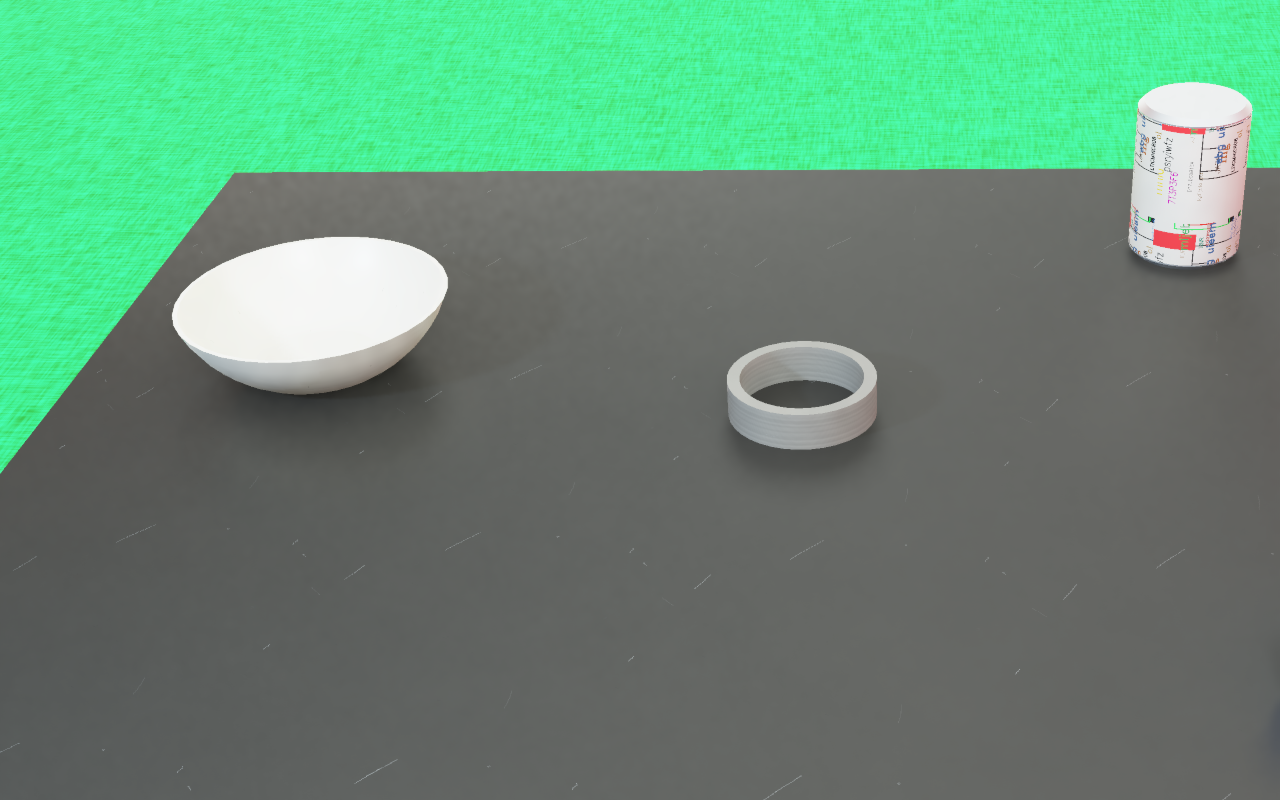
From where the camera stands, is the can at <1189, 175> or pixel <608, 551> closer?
Pixel <608, 551>
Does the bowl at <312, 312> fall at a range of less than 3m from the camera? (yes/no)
Yes
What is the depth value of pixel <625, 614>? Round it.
Roughly 1.0m
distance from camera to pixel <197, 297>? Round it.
Roughly 1.3m
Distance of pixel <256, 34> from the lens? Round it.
Roughly 4.4m
